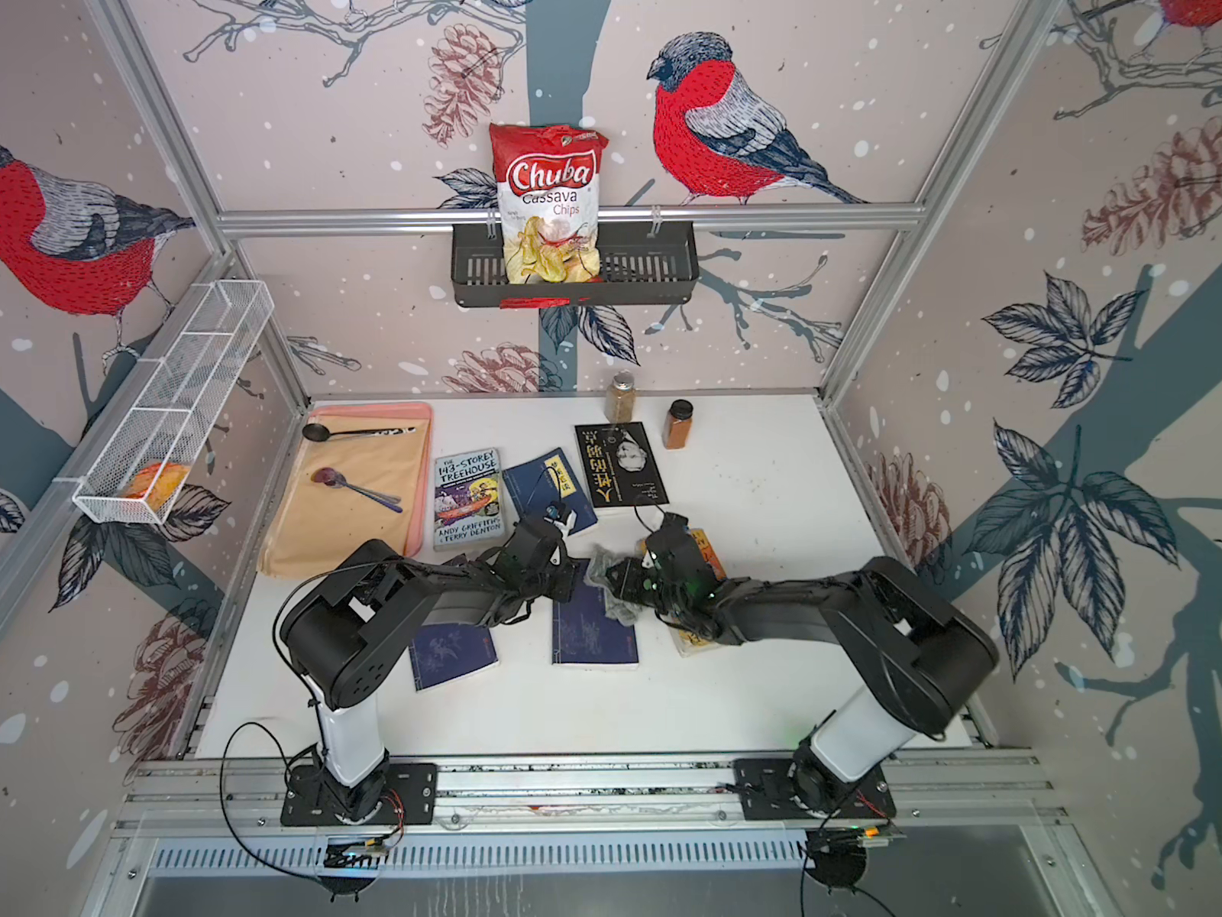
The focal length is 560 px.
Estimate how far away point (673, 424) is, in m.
1.083
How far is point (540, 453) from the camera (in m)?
1.113
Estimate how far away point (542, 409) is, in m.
1.216
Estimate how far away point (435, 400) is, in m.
1.246
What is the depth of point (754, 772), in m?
0.760
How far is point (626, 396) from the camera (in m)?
1.124
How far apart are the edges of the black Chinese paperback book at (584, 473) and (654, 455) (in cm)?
14.8
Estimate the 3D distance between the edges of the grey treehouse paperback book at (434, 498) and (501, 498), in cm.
12.7
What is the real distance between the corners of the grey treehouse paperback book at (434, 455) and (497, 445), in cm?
12.7
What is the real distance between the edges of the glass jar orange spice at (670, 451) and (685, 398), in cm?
11.8
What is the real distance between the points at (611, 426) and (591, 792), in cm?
66.4
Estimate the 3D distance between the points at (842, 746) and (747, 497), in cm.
51.3
